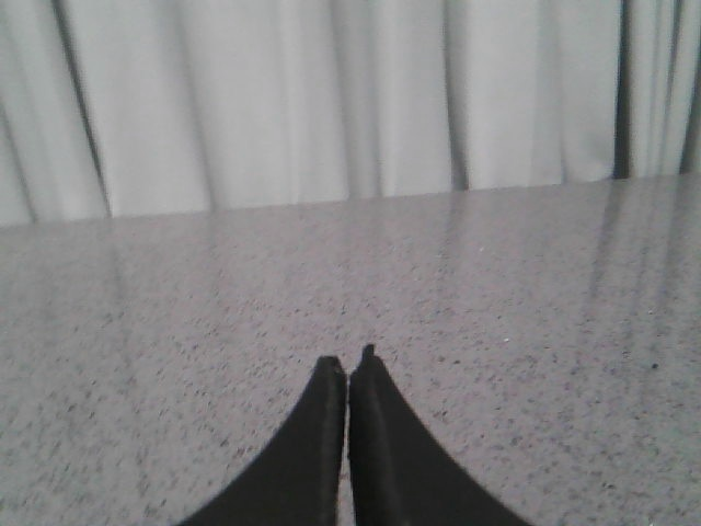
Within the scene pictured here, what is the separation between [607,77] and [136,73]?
1.904 ft

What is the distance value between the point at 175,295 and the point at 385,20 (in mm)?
377

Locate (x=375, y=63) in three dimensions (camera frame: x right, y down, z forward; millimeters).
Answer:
(27, -202, 615)

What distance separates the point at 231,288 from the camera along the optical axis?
15.96 inches

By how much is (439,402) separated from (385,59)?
43.8 cm

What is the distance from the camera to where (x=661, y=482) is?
22.1cm

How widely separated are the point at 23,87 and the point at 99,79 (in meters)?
0.071

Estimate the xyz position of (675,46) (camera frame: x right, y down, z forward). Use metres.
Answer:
(0.427, -0.257, 0.718)

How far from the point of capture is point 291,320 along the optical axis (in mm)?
357

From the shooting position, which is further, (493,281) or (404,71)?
(404,71)

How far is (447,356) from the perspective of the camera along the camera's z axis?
31.2 cm

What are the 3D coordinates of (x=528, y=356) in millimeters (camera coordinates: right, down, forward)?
(102, 66, 311)

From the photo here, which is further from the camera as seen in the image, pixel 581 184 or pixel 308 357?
pixel 581 184

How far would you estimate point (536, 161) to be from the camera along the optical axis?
2.264 ft

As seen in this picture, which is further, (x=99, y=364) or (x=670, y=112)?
(x=670, y=112)

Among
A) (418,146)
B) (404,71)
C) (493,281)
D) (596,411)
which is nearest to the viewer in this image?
(596,411)

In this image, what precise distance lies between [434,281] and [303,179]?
0.857 feet

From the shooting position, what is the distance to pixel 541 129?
26.61 inches

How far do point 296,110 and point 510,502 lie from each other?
18.45 inches

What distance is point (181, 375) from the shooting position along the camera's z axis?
29.7cm

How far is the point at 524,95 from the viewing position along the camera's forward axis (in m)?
0.654

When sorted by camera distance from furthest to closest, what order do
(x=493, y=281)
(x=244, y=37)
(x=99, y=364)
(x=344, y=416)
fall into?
(x=244, y=37)
(x=493, y=281)
(x=99, y=364)
(x=344, y=416)

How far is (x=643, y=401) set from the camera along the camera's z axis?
271mm
